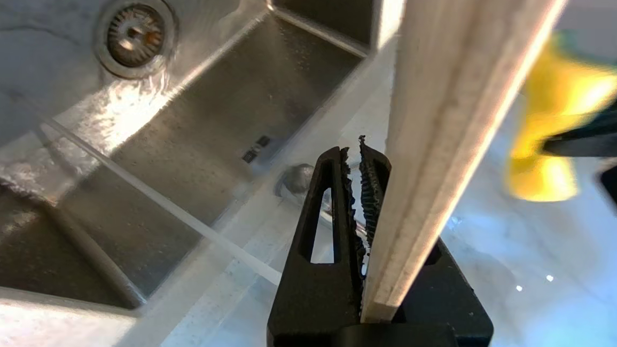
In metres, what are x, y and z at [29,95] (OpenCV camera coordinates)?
(-0.313, -0.087, 0.395)

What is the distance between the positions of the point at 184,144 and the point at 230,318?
0.258 m

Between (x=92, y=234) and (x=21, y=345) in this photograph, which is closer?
(x=21, y=345)

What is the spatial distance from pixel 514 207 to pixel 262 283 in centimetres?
42.2

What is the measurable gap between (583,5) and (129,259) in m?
0.726

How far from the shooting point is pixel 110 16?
16.48 inches

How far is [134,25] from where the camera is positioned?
0.447 meters

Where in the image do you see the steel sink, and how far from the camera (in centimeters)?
(204,116), 53.0 centimeters

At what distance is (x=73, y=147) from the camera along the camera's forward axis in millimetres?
468

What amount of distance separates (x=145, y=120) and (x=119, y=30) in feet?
0.432

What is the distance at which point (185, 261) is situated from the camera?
445 millimetres

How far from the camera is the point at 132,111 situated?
502 mm

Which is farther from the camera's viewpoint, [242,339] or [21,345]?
[242,339]

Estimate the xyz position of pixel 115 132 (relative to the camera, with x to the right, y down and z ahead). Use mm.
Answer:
(-274, -58, 495)

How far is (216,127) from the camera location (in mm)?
522

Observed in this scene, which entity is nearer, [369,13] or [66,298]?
[66,298]

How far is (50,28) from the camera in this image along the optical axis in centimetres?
37.7

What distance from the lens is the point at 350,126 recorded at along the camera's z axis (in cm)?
61.1
